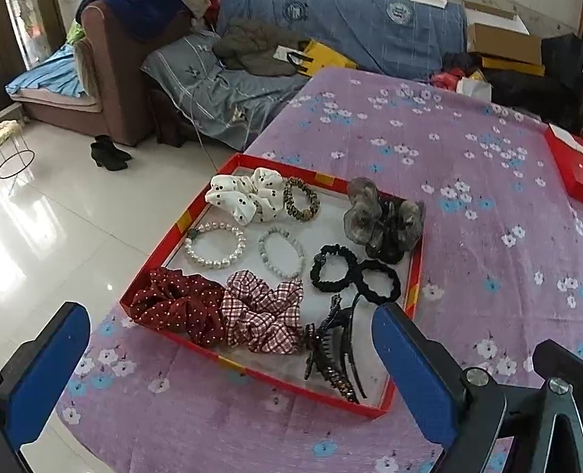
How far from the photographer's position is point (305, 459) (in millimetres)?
239

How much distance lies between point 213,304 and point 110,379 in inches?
4.97

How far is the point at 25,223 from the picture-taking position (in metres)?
1.433

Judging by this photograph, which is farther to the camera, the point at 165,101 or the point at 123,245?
the point at 165,101

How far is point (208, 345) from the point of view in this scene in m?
0.281

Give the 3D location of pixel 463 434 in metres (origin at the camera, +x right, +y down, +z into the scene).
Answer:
(0.039, 0.043, 0.056)

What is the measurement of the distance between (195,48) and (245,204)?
1670mm

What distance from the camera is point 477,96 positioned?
109.5 centimetres

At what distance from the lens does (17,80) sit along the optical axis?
191.9 cm

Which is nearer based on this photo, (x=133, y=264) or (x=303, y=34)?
(x=133, y=264)

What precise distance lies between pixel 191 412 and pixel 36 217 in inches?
71.25

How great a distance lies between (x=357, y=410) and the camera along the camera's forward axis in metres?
0.257

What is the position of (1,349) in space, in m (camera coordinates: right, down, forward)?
(-1.168, 0.518, 0.946)

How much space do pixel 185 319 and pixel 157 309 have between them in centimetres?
2.7

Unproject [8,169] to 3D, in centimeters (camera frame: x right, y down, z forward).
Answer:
(-202.8, -45.4, 174.9)

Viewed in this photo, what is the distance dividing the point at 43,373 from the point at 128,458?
0.229 meters

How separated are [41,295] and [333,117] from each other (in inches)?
54.61

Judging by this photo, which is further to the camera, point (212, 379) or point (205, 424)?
point (212, 379)

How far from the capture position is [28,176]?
170.1 centimetres

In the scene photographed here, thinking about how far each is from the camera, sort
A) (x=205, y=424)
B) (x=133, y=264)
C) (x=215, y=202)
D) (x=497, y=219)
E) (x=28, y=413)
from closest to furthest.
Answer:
(x=28, y=413) → (x=205, y=424) → (x=215, y=202) → (x=497, y=219) → (x=133, y=264)

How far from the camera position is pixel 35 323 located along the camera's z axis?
1066 mm

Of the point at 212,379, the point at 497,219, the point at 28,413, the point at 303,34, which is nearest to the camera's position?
the point at 28,413

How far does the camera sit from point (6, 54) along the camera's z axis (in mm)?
1981
